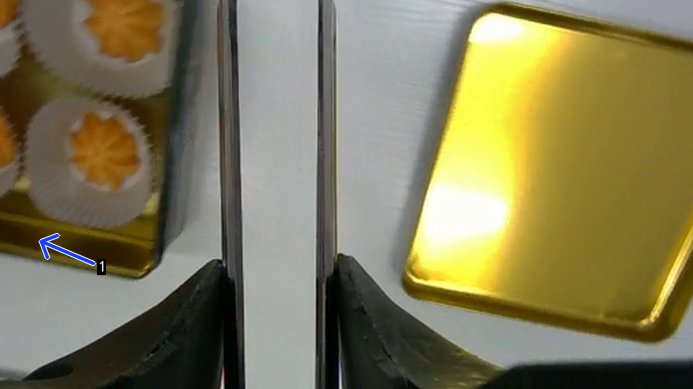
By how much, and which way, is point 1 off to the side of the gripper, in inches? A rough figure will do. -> Left 5 inches.
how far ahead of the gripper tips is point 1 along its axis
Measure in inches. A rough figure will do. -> 4 inches.
